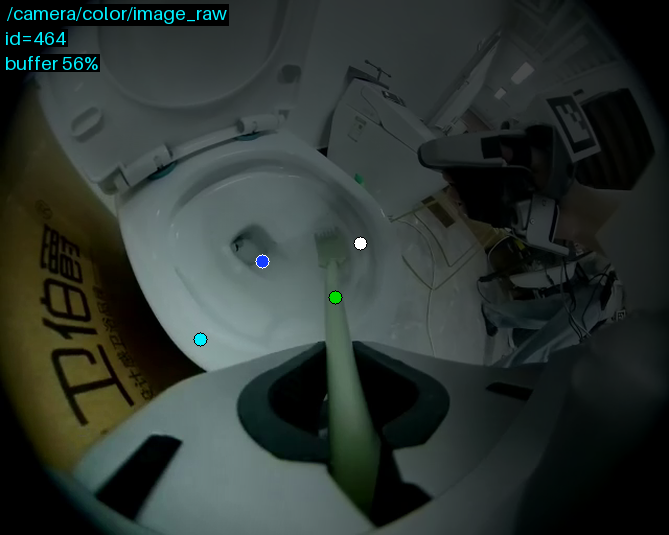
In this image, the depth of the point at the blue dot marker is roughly 38.5 cm.
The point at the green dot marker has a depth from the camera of 13.4 cm.
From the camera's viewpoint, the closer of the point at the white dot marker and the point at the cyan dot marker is the point at the cyan dot marker.
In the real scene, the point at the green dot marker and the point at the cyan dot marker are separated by 14.0 cm, point to point.
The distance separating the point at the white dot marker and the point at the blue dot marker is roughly 25.3 cm.
